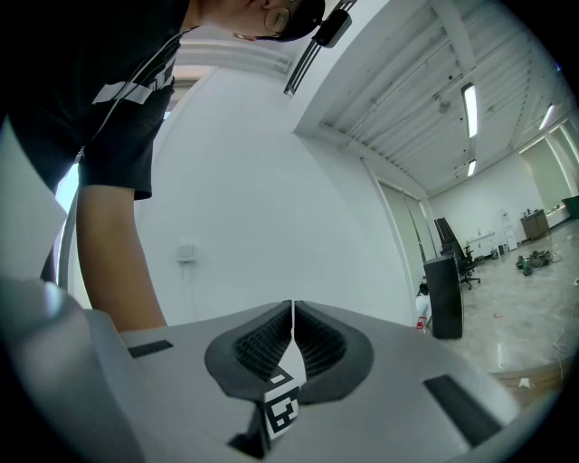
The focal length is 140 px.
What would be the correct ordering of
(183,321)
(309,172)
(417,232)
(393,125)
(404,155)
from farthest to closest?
(417,232) → (404,155) → (393,125) → (309,172) → (183,321)

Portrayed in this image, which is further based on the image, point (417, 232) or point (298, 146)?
point (417, 232)

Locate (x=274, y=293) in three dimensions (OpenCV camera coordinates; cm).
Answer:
(-9.3, 30.4, 64.9)

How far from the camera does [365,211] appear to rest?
4.107 ft

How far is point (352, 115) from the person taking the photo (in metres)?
1.25

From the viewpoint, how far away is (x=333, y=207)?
3.429ft

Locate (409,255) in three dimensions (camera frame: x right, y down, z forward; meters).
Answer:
(1.993, 0.383, 1.907)

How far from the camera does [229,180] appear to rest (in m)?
0.74

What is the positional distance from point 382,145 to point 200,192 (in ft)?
8.12

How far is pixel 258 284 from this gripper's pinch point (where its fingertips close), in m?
0.58

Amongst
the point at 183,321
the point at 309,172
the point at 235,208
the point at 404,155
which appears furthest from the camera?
the point at 404,155

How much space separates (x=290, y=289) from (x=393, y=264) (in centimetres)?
120.1

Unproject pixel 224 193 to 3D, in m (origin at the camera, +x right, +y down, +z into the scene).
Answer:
(-0.383, -0.220, 0.704)

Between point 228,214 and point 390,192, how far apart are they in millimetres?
2841

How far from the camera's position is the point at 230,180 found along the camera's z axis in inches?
29.22

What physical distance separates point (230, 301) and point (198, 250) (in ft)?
0.92

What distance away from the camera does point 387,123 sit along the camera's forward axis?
131.1 cm

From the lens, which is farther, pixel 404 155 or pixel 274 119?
pixel 404 155

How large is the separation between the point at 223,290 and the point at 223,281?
0.04m

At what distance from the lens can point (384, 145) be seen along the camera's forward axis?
67.07 inches

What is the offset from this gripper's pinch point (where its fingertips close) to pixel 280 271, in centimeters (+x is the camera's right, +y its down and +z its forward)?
(-6.1, 15.0, 59.3)

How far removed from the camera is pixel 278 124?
1134 millimetres

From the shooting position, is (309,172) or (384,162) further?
(384,162)

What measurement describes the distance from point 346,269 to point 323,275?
20.5 centimetres

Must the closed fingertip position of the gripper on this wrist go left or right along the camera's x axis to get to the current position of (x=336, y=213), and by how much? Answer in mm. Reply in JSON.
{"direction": "right", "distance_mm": 354}

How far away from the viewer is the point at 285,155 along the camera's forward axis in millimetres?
1009

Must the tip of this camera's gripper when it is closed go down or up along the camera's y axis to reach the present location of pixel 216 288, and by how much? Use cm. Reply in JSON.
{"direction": "down", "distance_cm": 19.6}
